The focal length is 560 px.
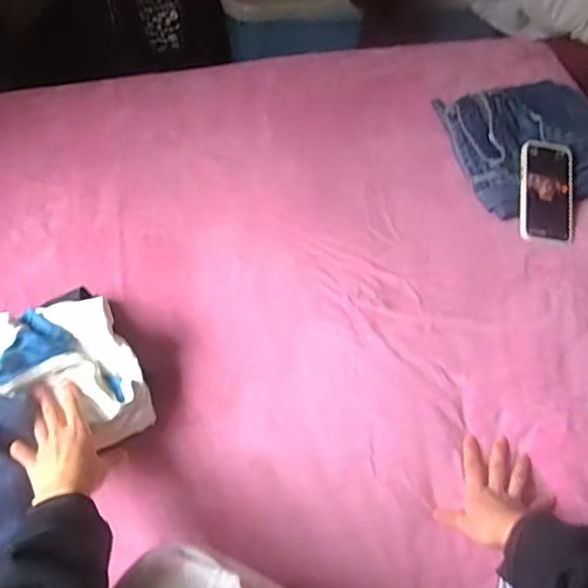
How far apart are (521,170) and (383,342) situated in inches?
14.62

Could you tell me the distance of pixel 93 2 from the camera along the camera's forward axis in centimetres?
128.8

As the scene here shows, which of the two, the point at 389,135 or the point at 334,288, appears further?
the point at 389,135

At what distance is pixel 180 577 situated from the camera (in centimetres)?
46.3

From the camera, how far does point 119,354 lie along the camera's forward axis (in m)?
0.668

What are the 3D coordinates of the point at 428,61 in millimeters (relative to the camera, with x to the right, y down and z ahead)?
(251, -436, 1087)

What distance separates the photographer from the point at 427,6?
1.246 meters

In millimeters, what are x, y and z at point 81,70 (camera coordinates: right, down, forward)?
(-537, -562, 1401)

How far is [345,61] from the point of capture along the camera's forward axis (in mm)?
1075

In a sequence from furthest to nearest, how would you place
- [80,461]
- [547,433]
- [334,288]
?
1. [334,288]
2. [547,433]
3. [80,461]

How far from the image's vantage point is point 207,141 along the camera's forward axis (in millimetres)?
939

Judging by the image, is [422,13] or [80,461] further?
[422,13]

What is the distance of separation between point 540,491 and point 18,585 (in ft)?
1.873

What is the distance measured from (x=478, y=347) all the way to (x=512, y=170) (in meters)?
0.304

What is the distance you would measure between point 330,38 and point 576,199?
0.683 metres

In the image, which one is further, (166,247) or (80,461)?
(166,247)

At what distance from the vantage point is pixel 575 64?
1328 mm

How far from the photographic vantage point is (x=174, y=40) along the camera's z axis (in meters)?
1.312

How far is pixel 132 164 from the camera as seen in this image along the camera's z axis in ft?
2.989

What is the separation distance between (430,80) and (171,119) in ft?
1.581

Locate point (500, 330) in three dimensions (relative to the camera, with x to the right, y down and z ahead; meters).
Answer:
(0.280, 0.051, 0.787)

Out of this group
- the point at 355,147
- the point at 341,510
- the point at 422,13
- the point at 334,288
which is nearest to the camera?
the point at 341,510

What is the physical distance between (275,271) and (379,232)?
0.579ft
